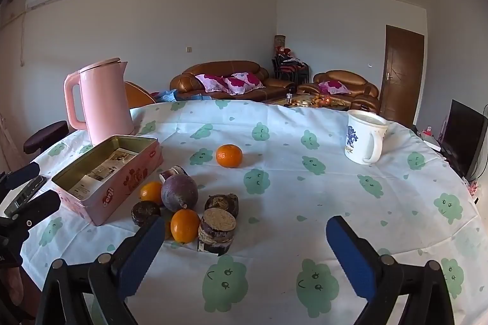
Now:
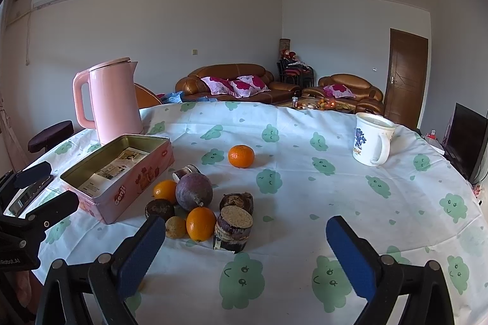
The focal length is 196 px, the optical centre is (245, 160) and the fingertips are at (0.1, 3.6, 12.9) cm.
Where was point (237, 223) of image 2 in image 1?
[219, 226]
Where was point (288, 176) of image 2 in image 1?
[276, 176]
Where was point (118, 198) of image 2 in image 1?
[106, 200]
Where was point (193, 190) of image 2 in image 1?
[177, 192]
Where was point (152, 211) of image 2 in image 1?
[139, 213]
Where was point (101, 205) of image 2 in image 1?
[89, 207]
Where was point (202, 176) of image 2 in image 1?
[187, 178]
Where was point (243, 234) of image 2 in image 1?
[225, 236]
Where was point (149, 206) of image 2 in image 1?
[135, 208]
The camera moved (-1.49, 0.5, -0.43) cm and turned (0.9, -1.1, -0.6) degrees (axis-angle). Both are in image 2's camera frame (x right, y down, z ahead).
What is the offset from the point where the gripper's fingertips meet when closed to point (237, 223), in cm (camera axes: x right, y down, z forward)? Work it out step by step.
Same point in image 1: (219, 226)
Lens distortion: small
With the camera's turn undone = (219, 226) rotated by (-0.9, 1.1, 0.6) degrees = (222, 229)
Parallax in x = 222 - 237 = -15 px
Pixels from centre = 222 - 245 = -23 px
Depth = (focal length · move right - pixels from centre · move ahead) / parallax = (196 · (-1.49) - (-23) · (-0.43)) / (-15) = (-292.04 - 9.89) / (-15) = -301.93 / (-15) = 20.1 cm
Right of the camera ≈ -0.8 cm
Down from the camera ≈ 6.7 cm
From the fingertips = (right, down, depth) - fingertips = (-0.8, 6.7, 20.1) - (0.1, 3.6, 12.9) = (-0.9, 3.1, 7.2) cm
Between the fingers? no
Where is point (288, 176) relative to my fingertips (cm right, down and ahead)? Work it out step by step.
Same point in image 1: (276, 176)
Lens distortion: small
With the camera's turn undone = (276, 176) rotated by (-0.9, 1.1, 0.6) degrees = (280, 180)
Parallax in x = 280 - 288 = -8 px, too small to triangulate
Depth ≈ 32.9 cm
Right of the camera = (x - centre x) · depth / focal length = (288 - 245) · 32.9 / 196 = 7.2 cm
Down from the camera = (y - centre y) · depth / focal length = (176 - 160) · 32.9 / 196 = 2.7 cm
From the fingertips = (right, down, depth) - fingertips = (7.2, 2.7, 32.9) - (0.1, 3.6, 12.9) = (7.1, -0.9, 20.0) cm
Between the fingers? no
